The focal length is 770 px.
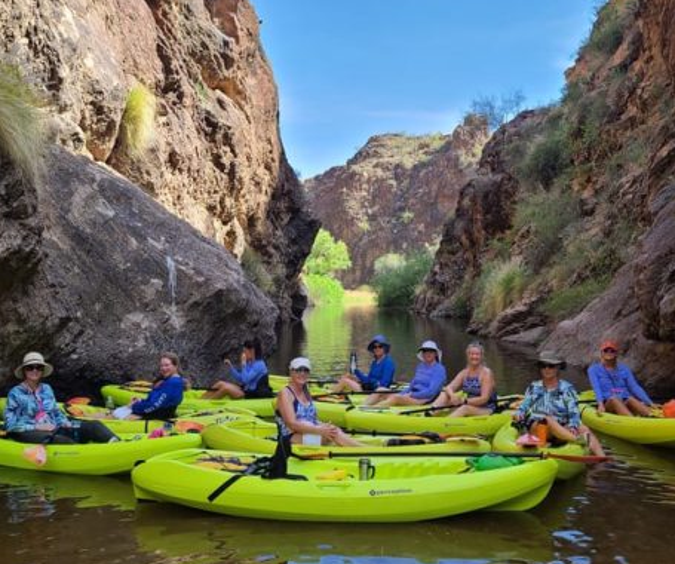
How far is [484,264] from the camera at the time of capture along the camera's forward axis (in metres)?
32.2

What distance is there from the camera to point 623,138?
23404mm

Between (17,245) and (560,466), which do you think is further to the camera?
(17,245)

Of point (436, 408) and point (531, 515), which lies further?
point (436, 408)

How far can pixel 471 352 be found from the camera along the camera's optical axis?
8705 millimetres

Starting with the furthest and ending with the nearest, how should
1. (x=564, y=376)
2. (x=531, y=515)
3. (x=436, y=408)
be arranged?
(x=564, y=376)
(x=436, y=408)
(x=531, y=515)

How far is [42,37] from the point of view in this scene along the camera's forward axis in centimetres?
1310

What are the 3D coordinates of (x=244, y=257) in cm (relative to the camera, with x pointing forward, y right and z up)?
(2632, -316, 82)

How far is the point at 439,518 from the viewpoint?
18.3 feet

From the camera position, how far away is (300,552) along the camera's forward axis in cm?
493

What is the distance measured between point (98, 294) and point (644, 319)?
7.80 metres

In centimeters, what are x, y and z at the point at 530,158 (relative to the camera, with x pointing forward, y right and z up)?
(3077, 769, 493)

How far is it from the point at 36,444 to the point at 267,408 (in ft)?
10.4

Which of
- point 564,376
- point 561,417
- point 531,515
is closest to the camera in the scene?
point 531,515

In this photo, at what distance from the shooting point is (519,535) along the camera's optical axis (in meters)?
5.28

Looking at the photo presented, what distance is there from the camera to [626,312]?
13.7 metres

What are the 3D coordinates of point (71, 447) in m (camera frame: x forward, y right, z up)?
(7.08, -2.42, -1.51)

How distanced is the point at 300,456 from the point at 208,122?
728 inches

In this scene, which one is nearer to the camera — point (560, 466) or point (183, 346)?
point (560, 466)

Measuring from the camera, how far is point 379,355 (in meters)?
10.6

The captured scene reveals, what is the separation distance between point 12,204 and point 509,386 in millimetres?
8286

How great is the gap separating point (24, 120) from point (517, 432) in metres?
5.90

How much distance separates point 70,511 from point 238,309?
6.70 metres
